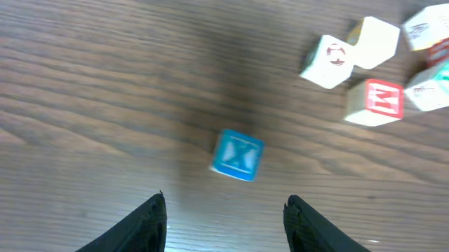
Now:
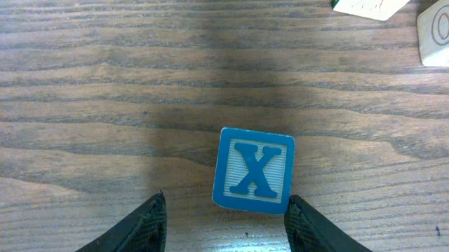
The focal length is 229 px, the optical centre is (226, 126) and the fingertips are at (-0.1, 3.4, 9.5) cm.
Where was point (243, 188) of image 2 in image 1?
[231, 162]
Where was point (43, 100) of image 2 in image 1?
[113, 90]
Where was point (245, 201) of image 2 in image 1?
[231, 169]
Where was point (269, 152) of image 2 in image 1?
[249, 147]
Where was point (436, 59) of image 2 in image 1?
[351, 117]
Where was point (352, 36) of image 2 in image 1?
[309, 94]
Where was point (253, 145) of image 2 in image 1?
[241, 141]
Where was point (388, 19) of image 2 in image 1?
[331, 88]
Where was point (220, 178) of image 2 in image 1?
[220, 154]
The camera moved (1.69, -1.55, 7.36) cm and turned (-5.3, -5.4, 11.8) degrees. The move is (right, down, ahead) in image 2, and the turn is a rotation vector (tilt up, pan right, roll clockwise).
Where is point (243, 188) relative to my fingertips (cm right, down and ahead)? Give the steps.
In image 1: (231, 162)
Lens distortion: small
Corrected for the turn = (231, 162) rotated by (5.3, 5.4, -11.8) degrees = (258, 137)
Parallax in y = 137 - 188 = -51 px
Pixels from centre = 137 - 126 = 11 px
Depth = (focal length × move down - pixels from centre × move ahead) / parallax = (229 × (-1.55) - 11 × 7.36) / (-51) = (-354.95 - 80.96) / (-51) = -435.91 / (-51) = 8.5 cm
Right of the camera = (x - centre x) × depth / focal length = (243 - 226) × 8.5 / 229 = 0.6 cm
Down from the camera = (y - centre y) × depth / focal length = (188 - 126) × 8.5 / 229 = 2.3 cm
From the fingertips = (right, down, depth) - fingertips = (0.6, 2.3, 8.5) - (-0.1, 3.4, 9.5) = (0.7, -1.1, -1.0) cm
Between the fingers? maybe
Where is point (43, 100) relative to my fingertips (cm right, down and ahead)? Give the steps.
In image 1: (113, 90)
Lens distortion: small
Corrected for the turn = (113, 90) rotated by (5.3, 5.4, -11.8) degrees = (130, 91)
Parallax in x = 130 - 43 = 87 px
Pixels from centre = 130 - 226 = -96 px
Depth = (focal length × move right - pixels from centre × move ahead) / parallax = (229 × 1.69 - (-96) × 7.36) / 87 = (387.01 - (-706.56)) / 87 = 1093.57 / 87 = 12.6 cm
Right of the camera = (x - centre x) × depth / focal length = (43 - 226) × 12.6 / 229 = -10.1 cm
Down from the camera = (y - centre y) × depth / focal length = (100 - 126) × 12.6 / 229 = -1.4 cm
From the fingertips = (right, down, depth) - fingertips = (-10.1, -1.4, 12.6) - (-0.1, 3.4, 9.5) = (-10.0, -4.8, 3.1) cm
Between the fingers? no
